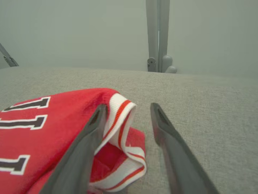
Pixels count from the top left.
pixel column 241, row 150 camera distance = 14 cm
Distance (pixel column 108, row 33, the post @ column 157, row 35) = 19 cm
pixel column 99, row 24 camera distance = 51 cm
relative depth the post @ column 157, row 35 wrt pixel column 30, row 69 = 9 cm
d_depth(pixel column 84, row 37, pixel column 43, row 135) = 47 cm
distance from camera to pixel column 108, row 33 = 52 cm
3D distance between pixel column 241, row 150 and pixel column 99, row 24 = 55 cm
